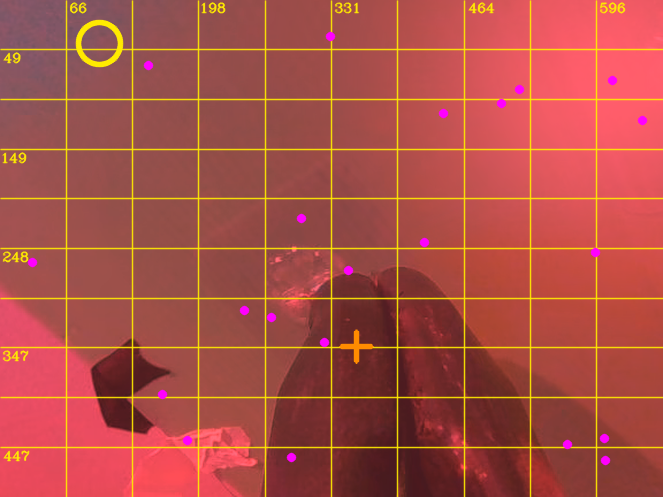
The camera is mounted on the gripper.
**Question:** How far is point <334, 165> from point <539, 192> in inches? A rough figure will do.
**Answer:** 2 inches.

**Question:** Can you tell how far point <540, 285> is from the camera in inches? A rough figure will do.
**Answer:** 5 inches.

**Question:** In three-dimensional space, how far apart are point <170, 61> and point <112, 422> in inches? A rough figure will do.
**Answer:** 6 inches.

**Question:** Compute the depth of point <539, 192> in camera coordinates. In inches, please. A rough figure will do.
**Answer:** 4 inches.

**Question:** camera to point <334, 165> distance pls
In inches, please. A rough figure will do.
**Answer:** 4 inches.

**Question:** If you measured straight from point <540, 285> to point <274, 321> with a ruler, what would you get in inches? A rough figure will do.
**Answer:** 3 inches.

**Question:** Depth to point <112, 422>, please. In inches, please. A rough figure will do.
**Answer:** 7 inches.

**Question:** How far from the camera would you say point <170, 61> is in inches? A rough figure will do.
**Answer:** 4 inches.

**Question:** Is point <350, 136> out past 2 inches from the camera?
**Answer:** Yes.

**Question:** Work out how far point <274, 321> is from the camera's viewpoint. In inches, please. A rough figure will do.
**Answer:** 6 inches.

